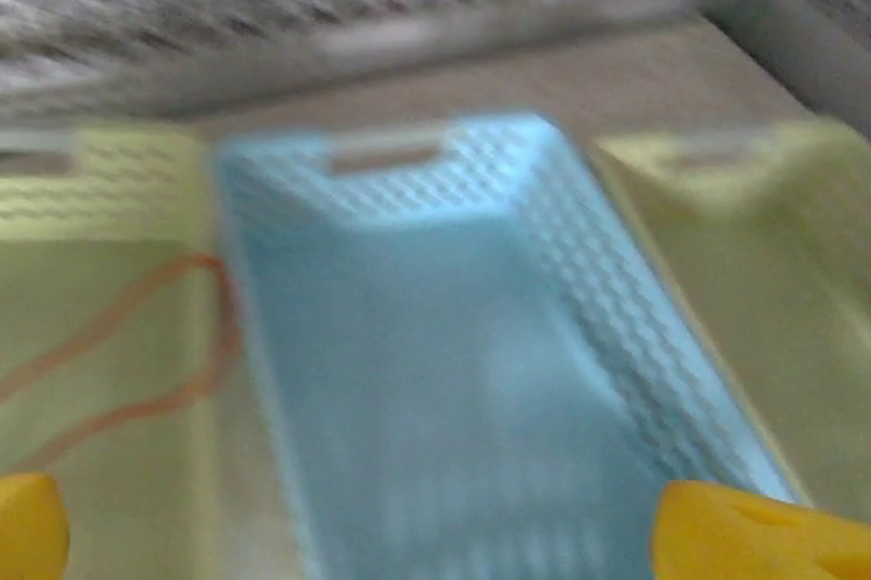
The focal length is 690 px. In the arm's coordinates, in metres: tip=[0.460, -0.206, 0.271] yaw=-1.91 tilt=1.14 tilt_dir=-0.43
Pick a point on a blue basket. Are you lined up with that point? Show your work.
Blue basket: at (384, 151)
Spot straight below the gripper: below the picture
Offset right in the picture ≈ 0.049 m
Offset up in the picture ≈ 0.276 m
Picture right, in the arm's axes = (cos(yaw), sin(yaw)) = (cos(-1.91), sin(-1.91)) = (-0.333, -0.943)
Picture up, in the arm's axes = (-sin(yaw), cos(yaw)) = (0.943, -0.333)
Move = offset right × picture right + offset up × picture up = 0.049 × (-0.333, -0.943) + 0.276 × (0.943, -0.333) = (0.244, -0.138) m
Target = tip + move = (0.460, -0.206) + (0.244, -0.138) = (0.704, -0.344) m
Distance to move = √(0.244² + (-0.138)²) = 0.280 m
Lined up (within 0.02 m)? 0.280 ≥ 0.02, so no
